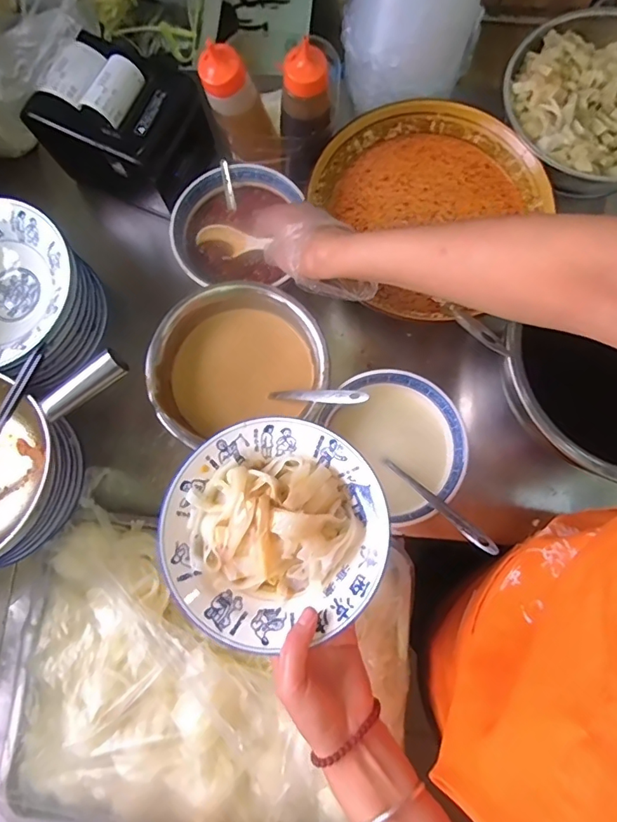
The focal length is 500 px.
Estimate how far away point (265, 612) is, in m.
0.41
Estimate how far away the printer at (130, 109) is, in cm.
66.6
